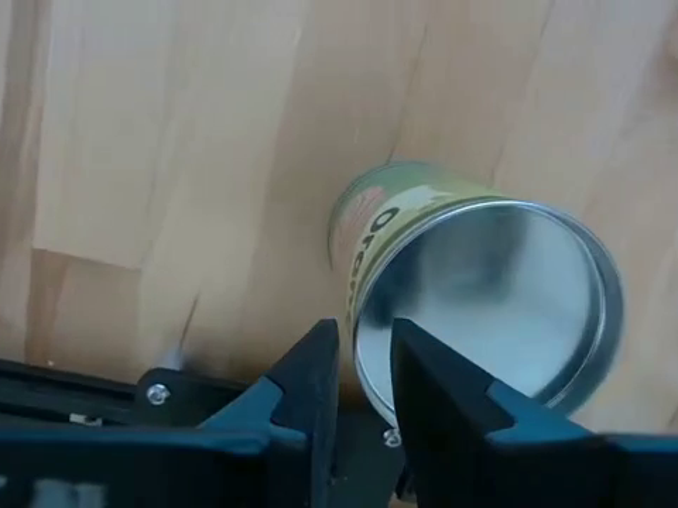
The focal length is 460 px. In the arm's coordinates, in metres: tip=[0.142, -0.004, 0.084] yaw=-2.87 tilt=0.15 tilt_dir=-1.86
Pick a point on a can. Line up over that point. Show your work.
Can: at (461, 258)
Where the gripper would land: (360, 336)
Error right in the image ≈ 0.027 m
Error up in the image ≈ 0.016 m
Image right, in the arm's axes = (cos(yaw), sin(yaw)) = (cos(-2.87), sin(-2.87)) = (-0.963, -0.268)
Image up, in the arm's axes = (-sin(yaw), cos(yaw)) = (0.268, -0.963)
Move = error right × image right + error up × image up = 0.027 × (-0.963, -0.268) + 0.016 × (0.268, -0.963) = (-0.022, -0.023) m
New position = tip + move = (0.142, -0.004) + (-0.022, -0.023) = (0.120, -0.027) m
Distance to move = √((-0.022)² + (-0.023)²) = 0.032 m
Lined up before the move (within 0.02 m)? 0.032 ≥ 0.02, so no
